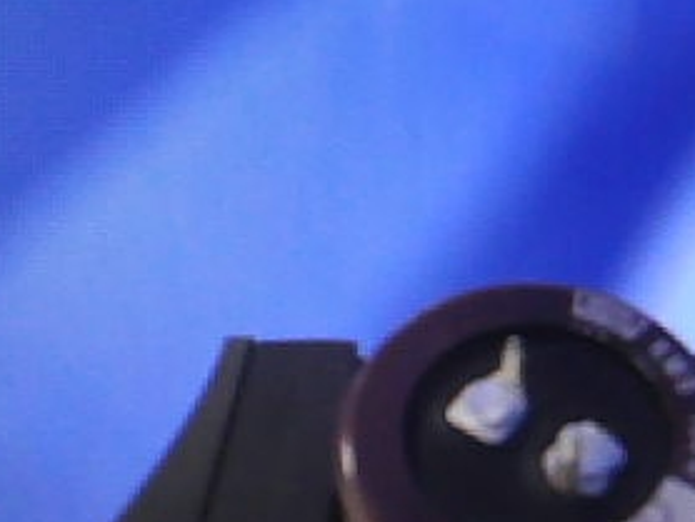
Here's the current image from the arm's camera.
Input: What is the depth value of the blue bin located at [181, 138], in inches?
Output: 15.7 in
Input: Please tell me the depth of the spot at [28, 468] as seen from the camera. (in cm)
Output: 34.0 cm
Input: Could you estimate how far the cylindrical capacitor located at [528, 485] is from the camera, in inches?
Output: 3.4 in
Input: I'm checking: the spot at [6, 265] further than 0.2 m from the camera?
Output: yes
